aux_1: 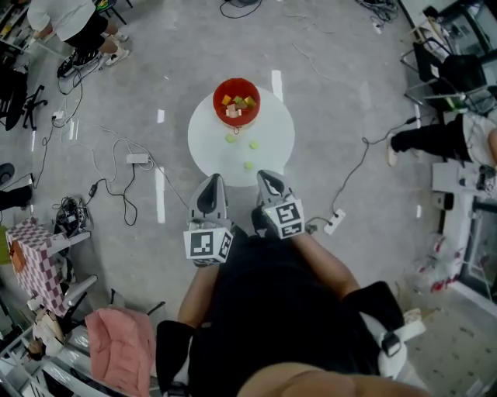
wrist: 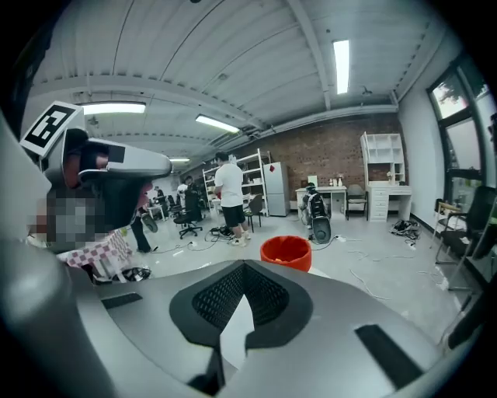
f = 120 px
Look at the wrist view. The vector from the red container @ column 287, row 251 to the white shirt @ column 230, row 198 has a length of one hundred thirty-six centimetres.
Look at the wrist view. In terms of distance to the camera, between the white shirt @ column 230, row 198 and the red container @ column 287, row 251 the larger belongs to the white shirt.
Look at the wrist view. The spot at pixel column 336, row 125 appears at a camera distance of two hundred nine centimetres.
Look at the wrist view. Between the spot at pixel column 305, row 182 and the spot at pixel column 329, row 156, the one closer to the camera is the spot at pixel column 329, row 156.
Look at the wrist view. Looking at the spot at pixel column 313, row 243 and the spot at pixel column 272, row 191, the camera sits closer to the spot at pixel column 313, row 243.
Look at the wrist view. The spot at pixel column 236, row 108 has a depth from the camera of two hundred fourteen centimetres.
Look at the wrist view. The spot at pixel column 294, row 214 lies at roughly three hundred eight centimetres from the camera.
